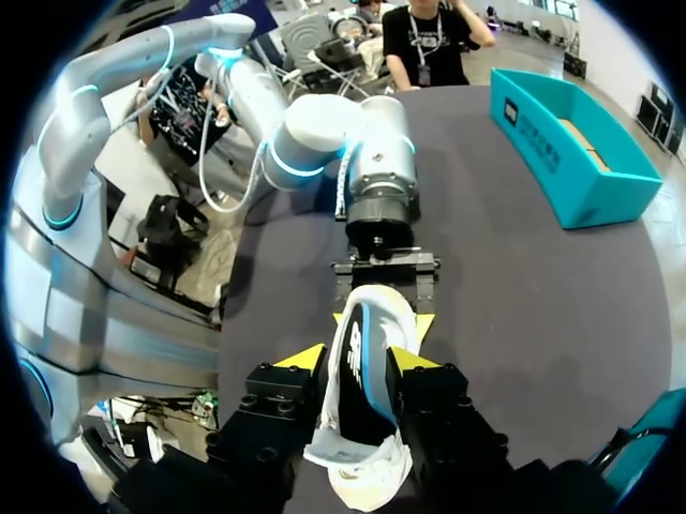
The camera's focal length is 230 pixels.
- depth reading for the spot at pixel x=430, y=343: 267 mm
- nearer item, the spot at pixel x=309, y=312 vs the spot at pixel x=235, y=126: The spot at pixel x=309, y=312
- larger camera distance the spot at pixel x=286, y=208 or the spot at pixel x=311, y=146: The spot at pixel x=286, y=208
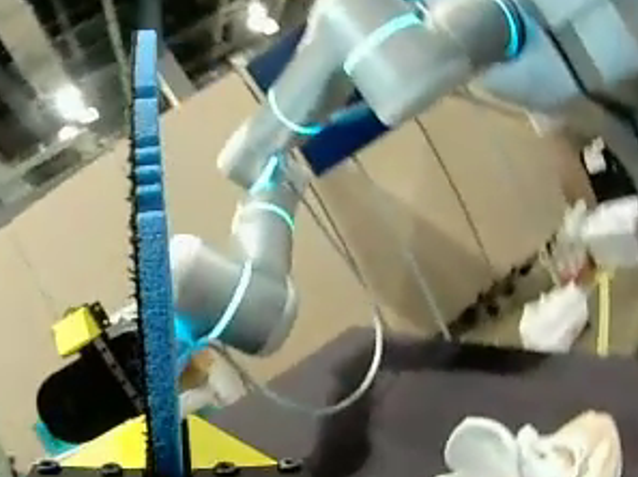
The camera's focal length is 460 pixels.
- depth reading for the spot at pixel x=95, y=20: 5665 mm
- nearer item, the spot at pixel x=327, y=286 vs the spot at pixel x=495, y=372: The spot at pixel x=495, y=372
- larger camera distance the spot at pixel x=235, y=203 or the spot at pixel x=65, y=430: The spot at pixel x=235, y=203
